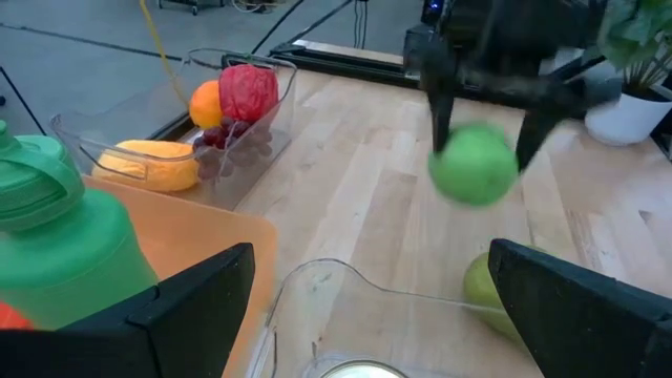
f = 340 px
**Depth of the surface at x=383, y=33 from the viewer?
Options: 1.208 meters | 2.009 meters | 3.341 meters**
3.341 meters

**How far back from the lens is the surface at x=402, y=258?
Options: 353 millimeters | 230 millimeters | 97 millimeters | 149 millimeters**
353 millimeters

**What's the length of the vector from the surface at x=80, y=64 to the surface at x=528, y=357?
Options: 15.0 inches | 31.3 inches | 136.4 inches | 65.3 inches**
136.4 inches

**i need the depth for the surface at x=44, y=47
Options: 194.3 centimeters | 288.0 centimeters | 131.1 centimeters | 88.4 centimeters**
288.0 centimeters

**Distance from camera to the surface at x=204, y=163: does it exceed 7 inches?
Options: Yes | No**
Yes

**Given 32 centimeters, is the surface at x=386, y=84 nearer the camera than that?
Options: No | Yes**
No

